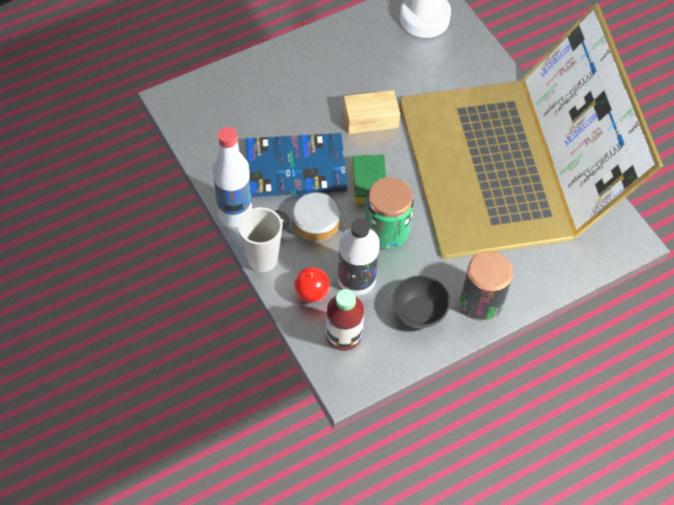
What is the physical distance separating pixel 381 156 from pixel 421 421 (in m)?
0.99

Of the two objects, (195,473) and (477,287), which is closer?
(477,287)

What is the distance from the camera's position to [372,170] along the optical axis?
207.9 centimetres

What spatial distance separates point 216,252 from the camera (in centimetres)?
311.1

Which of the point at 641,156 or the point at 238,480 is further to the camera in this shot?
the point at 238,480

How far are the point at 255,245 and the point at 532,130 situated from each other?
594 mm

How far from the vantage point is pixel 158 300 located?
303.2 cm

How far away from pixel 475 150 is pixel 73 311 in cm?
133.3

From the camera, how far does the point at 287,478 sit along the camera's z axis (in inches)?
109.80

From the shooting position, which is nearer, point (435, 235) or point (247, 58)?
point (435, 235)

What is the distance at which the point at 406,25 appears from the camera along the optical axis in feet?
7.45

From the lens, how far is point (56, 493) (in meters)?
2.76

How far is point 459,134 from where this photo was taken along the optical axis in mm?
2143

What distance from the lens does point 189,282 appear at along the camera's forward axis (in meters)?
3.06

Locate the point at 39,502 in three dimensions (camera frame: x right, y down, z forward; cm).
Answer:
(-70.4, 59.3, 274.4)

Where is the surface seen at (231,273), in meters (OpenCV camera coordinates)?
(-0.281, 0.055, 3.080)

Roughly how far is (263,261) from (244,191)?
0.12 metres
